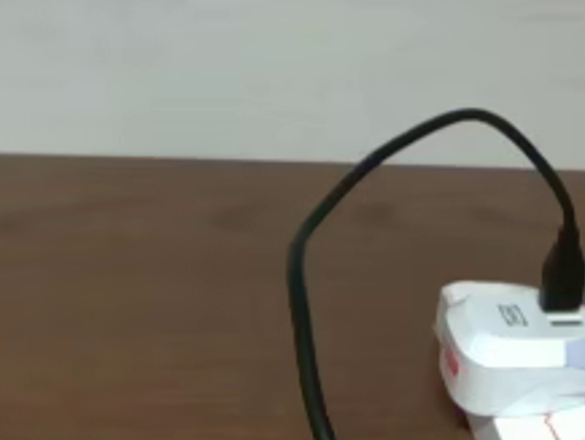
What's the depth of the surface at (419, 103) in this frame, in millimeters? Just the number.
617
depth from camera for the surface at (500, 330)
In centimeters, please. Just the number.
34.0
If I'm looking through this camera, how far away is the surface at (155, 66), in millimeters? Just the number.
596
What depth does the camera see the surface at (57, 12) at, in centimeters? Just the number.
57.7
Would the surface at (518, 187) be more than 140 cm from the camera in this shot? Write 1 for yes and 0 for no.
0
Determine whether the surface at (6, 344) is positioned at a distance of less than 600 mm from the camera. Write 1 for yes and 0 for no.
1
